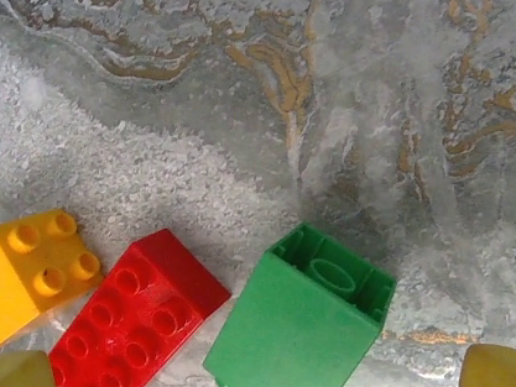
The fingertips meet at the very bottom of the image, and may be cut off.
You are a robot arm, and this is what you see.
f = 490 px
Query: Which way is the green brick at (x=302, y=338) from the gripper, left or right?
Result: right
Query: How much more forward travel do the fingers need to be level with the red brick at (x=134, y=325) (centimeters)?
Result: 4.6 cm
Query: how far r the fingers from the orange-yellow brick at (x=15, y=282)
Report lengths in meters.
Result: 0.091 m
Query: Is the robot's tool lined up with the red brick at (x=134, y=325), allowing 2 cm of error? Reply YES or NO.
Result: NO
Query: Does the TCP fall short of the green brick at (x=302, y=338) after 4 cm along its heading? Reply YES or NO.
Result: NO
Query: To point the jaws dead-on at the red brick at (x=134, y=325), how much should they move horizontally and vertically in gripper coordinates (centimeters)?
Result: left: 3.7 cm, down: 2.9 cm
